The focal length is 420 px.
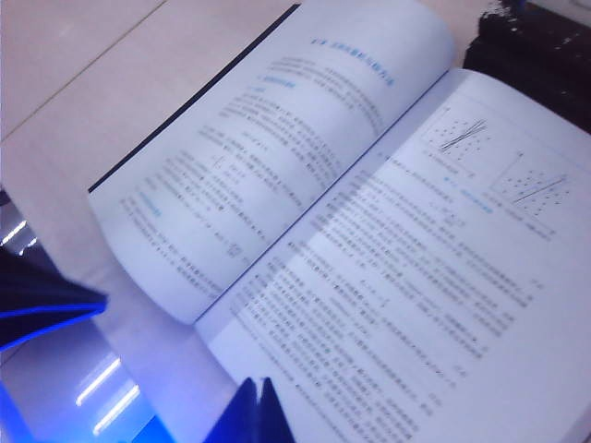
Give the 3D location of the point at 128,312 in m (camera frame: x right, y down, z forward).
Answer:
(-0.125, 0.067, 0.307)

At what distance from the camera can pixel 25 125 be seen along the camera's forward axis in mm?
432

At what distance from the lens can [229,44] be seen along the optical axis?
0.40 metres

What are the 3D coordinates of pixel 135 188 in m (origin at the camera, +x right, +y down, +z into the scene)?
(-0.113, -0.021, 0.287)

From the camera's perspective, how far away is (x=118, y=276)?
0.32m

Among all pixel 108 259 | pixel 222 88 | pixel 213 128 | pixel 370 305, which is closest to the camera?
pixel 370 305

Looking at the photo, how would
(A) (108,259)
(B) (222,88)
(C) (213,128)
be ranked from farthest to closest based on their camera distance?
1. (B) (222,88)
2. (A) (108,259)
3. (C) (213,128)

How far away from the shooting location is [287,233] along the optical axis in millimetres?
276

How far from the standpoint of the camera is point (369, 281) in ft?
0.83

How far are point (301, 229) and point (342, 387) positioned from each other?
0.324 feet

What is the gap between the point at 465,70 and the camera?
298 mm

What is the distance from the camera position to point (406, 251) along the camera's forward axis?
256mm

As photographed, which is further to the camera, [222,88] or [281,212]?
[222,88]

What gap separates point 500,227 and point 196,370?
0.21 metres

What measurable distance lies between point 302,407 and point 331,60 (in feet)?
0.73

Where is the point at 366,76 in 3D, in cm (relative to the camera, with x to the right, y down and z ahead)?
(4.3, -9.4, 27.6)

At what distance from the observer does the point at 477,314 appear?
0.23m

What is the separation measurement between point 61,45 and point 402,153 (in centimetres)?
41.7

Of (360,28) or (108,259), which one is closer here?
(360,28)

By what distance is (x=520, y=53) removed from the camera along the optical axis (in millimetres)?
276

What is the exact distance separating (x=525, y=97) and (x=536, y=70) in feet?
0.06

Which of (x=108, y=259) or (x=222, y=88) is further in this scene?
(x=222, y=88)

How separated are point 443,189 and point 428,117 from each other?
0.06 metres
